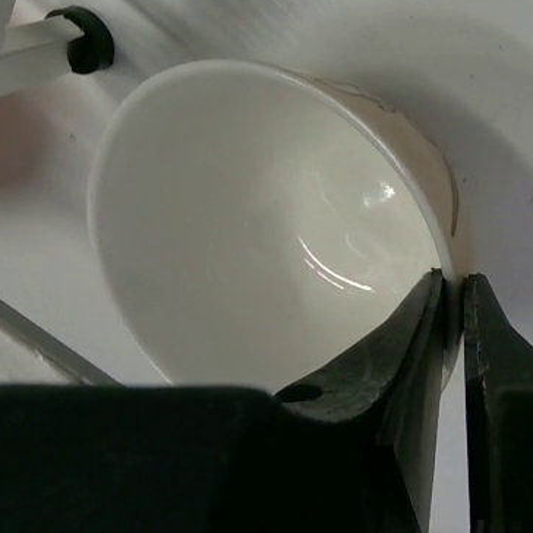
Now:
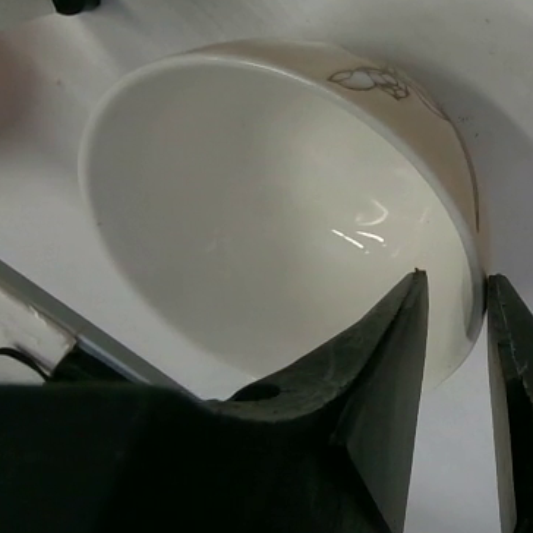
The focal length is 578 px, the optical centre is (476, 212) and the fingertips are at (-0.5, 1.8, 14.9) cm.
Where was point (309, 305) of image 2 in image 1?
[292, 340]
